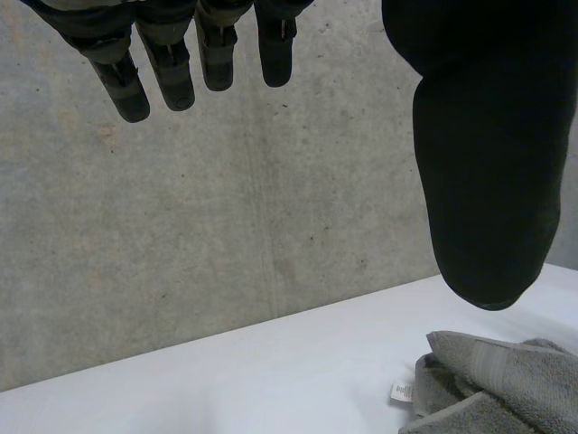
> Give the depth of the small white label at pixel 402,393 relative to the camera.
approximately 0.487 m
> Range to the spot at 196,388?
approximately 0.546 m
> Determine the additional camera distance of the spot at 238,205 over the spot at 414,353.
approximately 0.115 m
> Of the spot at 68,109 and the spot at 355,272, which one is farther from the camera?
the spot at 355,272
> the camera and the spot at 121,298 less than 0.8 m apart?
yes
